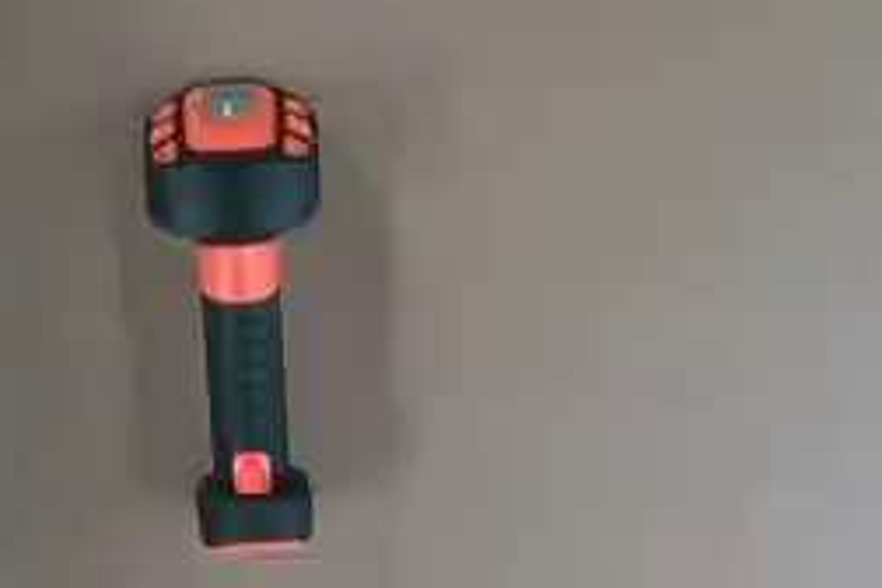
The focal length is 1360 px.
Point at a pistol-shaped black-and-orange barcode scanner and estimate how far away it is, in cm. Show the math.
Location: (232, 190)
Opposite edges: (231, 82), (231, 547)
Apparent size = 547 - 82 = 465 px
True size ≈ 18.8 cm
Depth = focal length * true size / apparent size = 1360 * 18.8 / 465 = 55.0 cm
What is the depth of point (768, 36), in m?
0.599
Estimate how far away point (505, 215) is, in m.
0.603
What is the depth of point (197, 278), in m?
0.595
